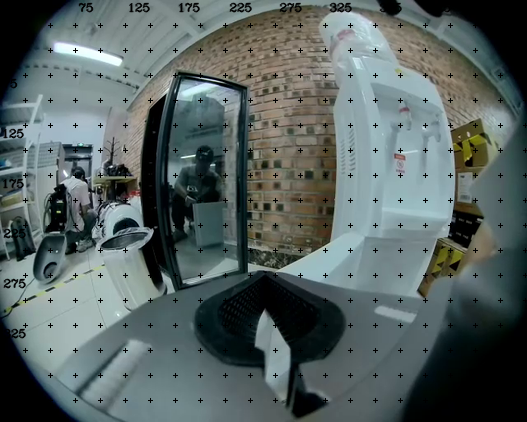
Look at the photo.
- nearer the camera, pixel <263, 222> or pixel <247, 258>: Pixel <247, 258>.
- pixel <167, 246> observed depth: 41.4 centimeters.
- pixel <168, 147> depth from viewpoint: 38.2 centimeters.
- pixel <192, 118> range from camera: 41.0 centimeters.
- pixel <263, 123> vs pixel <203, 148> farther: Pixel <263, 123>.
